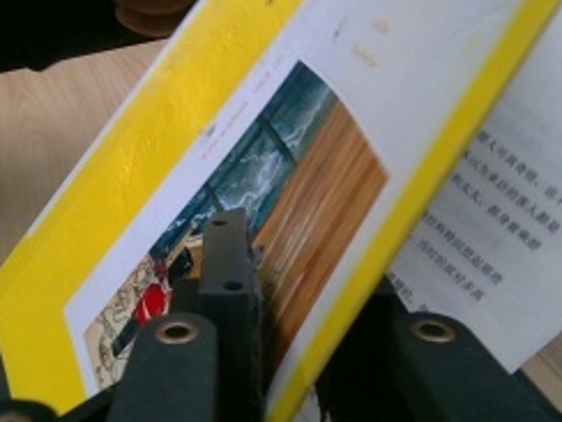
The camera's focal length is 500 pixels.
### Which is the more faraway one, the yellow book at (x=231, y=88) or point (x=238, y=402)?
yellow book at (x=231, y=88)

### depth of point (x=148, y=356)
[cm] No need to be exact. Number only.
6

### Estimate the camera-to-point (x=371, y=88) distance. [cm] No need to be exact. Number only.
9

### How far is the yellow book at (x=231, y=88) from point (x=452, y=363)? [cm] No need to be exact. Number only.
11

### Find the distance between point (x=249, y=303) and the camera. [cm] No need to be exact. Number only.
8

